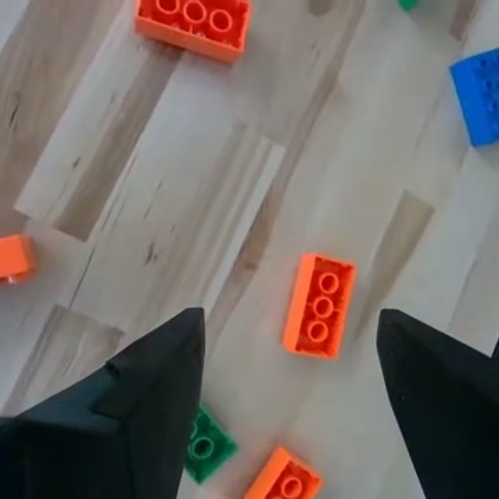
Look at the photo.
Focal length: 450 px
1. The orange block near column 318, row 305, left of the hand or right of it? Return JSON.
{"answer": "right"}
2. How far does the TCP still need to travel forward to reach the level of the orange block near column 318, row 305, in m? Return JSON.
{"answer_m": 0.175}
